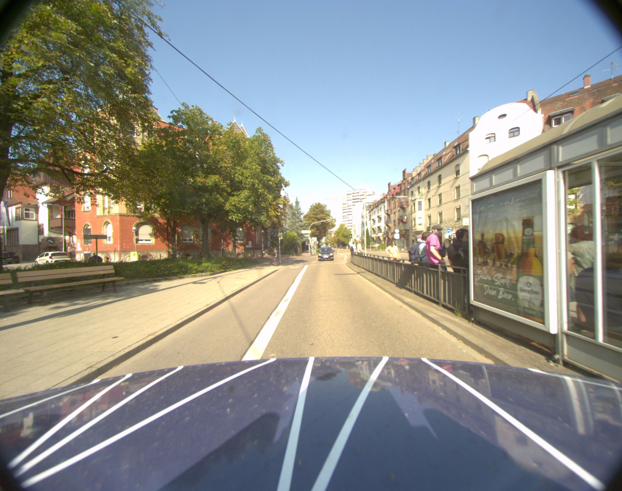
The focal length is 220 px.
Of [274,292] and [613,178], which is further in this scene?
[274,292]

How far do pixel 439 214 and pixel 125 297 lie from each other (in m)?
44.9

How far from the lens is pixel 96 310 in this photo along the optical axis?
18.5ft

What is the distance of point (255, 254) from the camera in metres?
32.5

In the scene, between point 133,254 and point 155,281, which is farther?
point 133,254

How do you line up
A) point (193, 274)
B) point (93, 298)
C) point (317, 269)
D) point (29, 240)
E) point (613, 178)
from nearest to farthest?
point (613, 178)
point (93, 298)
point (193, 274)
point (317, 269)
point (29, 240)

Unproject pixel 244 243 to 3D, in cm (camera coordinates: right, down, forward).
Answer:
(-982, -57, 3173)

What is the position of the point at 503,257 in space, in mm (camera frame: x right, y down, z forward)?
(2682, 131, 3060)

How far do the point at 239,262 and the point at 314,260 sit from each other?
9.91 m

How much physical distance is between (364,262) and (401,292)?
17.7 ft

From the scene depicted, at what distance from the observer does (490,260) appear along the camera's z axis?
329 cm

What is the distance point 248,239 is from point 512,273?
3150 centimetres

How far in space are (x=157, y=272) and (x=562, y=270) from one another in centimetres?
1187

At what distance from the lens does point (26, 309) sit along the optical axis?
5509 mm

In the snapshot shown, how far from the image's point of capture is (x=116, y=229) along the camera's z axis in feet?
76.4

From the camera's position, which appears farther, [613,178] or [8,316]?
[8,316]

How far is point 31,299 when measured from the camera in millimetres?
5774

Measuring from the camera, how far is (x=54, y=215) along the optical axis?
34.2 m

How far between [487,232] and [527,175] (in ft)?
2.99

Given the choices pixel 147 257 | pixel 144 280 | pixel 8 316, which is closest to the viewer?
pixel 8 316

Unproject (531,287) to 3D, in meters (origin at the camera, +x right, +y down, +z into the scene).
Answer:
(2.65, 0.48, 2.64)

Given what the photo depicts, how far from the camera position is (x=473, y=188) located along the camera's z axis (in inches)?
143

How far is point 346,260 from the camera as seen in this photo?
2462 centimetres
